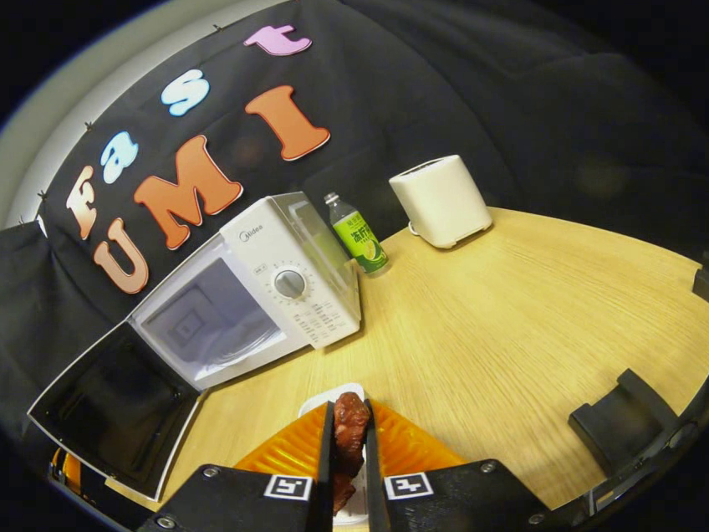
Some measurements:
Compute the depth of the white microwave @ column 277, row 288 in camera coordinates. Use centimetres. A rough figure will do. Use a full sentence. The estimated depth of the white microwave @ column 277, row 288 from the camera is 35cm.
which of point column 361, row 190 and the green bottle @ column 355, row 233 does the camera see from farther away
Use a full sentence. Between point column 361, row 190 and the green bottle @ column 355, row 233, the greater distance from the camera belongs to point column 361, row 190.
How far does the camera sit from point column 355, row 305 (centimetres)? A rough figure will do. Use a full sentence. From where the picture was taken, point column 355, row 305 is about 40cm away.
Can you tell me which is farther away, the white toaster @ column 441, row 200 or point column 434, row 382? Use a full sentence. Of the white toaster @ column 441, row 200 and point column 434, row 382, the camera is farther from the white toaster @ column 441, row 200.
